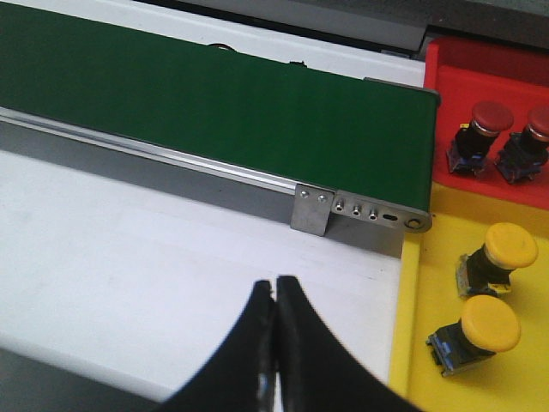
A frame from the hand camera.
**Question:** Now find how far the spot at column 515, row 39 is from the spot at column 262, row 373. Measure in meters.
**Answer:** 0.568 meters.

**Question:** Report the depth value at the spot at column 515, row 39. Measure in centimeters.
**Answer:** 50.8 centimeters.

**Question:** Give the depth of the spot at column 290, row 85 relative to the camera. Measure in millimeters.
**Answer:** 426 millimeters.

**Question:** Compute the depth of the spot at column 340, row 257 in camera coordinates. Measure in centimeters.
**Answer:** 39.3 centimeters.

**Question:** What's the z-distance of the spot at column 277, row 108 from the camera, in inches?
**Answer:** 16.0 inches.

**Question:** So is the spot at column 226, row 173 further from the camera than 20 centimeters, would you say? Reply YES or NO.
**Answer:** YES.

